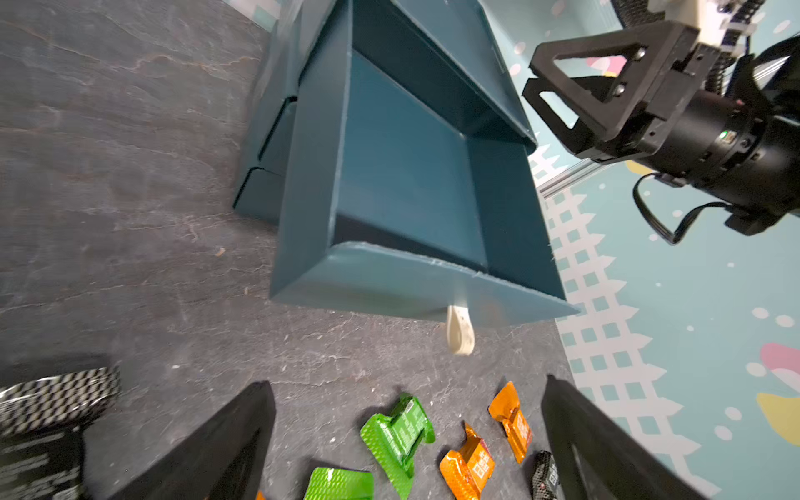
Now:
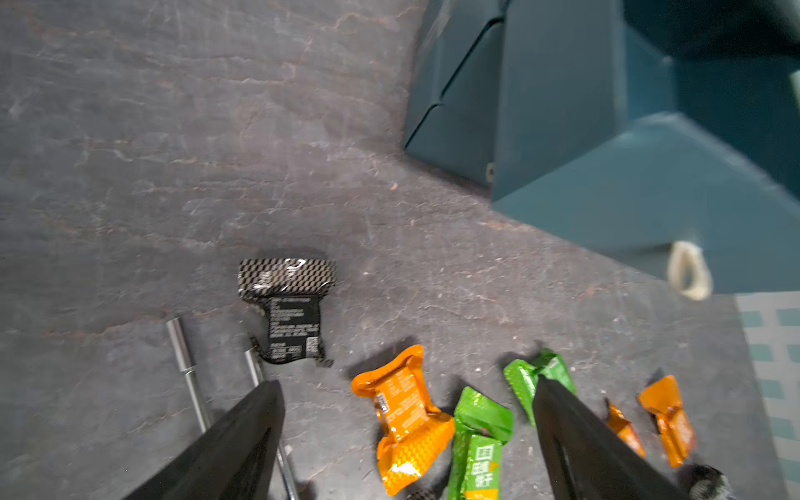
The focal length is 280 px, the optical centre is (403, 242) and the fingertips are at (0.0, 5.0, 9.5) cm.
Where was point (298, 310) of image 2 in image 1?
[36, 458]
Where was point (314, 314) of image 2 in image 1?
[72, 453]
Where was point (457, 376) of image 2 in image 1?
[308, 457]
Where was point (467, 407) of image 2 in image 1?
[318, 492]
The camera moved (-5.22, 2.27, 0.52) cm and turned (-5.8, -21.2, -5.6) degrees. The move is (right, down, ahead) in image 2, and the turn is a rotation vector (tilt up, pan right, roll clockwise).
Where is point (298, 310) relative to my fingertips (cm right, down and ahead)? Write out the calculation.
Match in image 1: (36, 458)
Lens distortion: small
With the camera's turn undone = (36, 458) rotated by (5.8, 21.2, 5.6) degrees = (231, 343)
Shift in x = 231 - 298 = -67 px
Pixels from centre = 231 - 403 = -172 px
Depth = (focal length * move right - pixels from centre * move ahead) / shift = (280 * (-5.22) - (-172) * 0.52) / (-67) = (-1461.6 - (-89.44)) / (-67) = -1372.16 / (-67) = 20.5 cm
Right of the camera ~ -7.7 cm
Down from the camera ~ 4.7 cm
From the fingertips = (right, down, depth) - fingertips = (-7.7, 4.7, 20.5) - (0.0, 5.0, 9.5) = (-7.7, -0.3, 11.0) cm
Would the fingertips close on that exact spot? no
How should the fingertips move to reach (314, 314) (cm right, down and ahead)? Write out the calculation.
Match in image 1: (72, 453)
Lens distortion: small
With the camera's turn undone = (72, 453) rotated by (5.8, 21.2, 5.6) degrees = (249, 346)
Shift in x = 249 - 314 = -65 px
Pixels from centre = 249 - 403 = -154 px
Depth = (focal length * move right - pixels from centre * move ahead) / shift = (280 * (-5.22) - (-154) * 0.52) / (-65) = (-1461.6 - (-80.08)) / (-65) = -1381.52 / (-65) = 21.3 cm
Right of the camera ~ -6.8 cm
Down from the camera ~ 5.1 cm
From the fingertips = (right, down, depth) - fingertips = (-6.8, 5.1, 21.3) - (0.0, 5.0, 9.5) = (-6.8, 0.1, 11.8) cm
Would the fingertips close on that exact spot? no
